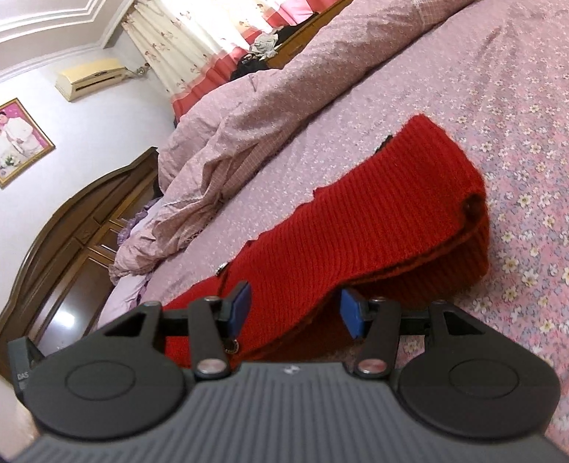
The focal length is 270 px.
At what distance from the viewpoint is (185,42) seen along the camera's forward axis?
2.190m

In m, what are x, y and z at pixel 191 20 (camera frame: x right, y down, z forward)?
(-0.973, -2.122, 2.066)

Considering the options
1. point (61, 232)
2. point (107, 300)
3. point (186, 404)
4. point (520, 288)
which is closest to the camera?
point (186, 404)

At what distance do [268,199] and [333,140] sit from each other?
0.574ft

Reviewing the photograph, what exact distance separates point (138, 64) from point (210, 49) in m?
0.935

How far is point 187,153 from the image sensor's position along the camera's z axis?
1.264 meters

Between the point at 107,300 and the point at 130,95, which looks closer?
the point at 107,300

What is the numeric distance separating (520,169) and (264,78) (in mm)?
1342

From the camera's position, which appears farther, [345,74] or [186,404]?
[345,74]

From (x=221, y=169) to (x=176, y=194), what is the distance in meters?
0.224

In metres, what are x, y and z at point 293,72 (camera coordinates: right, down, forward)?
(0.020, -0.401, 0.616)

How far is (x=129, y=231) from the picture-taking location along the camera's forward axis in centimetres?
148.5

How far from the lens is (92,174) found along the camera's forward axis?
5.329 feet

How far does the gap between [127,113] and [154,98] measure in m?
0.498

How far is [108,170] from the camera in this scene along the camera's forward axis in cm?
175.6

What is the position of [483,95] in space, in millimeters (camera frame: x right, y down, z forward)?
(221, -149, 218)

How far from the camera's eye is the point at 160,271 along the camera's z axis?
94.0cm

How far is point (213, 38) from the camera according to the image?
221.8cm

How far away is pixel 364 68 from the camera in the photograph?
580 mm

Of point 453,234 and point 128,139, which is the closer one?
point 453,234

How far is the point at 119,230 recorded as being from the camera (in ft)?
4.931

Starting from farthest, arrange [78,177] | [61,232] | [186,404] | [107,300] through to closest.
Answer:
1. [78,177]
2. [61,232]
3. [107,300]
4. [186,404]

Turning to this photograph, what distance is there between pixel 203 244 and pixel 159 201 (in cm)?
119.5
